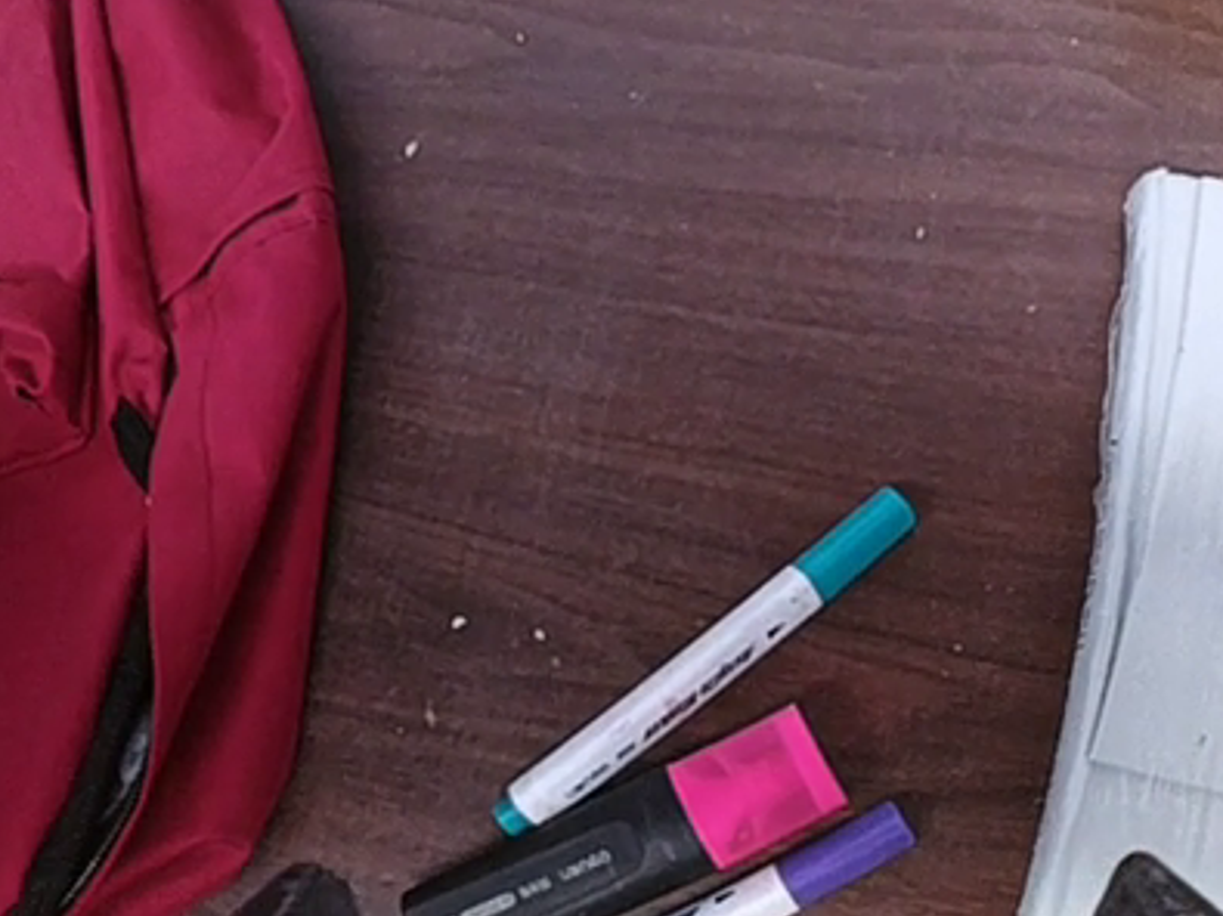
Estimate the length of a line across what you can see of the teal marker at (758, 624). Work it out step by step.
Real size ≈ 12.2 cm
Endpoints: (502, 828), (907, 506)
Apparent size = √((907 - 502)² + (828 - 506)²) = 517 px
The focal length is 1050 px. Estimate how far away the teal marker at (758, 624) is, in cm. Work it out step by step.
Depth = focal length · real size / apparent size = 1050 · 12.2 / 517 = 24.8 cm
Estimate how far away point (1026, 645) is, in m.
0.238
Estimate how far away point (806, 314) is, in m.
0.281
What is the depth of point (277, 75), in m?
0.306
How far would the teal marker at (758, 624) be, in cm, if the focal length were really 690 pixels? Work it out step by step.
Depth = focal length · real size / apparent size = 690 · 12.2 / 517 = 16.3 cm
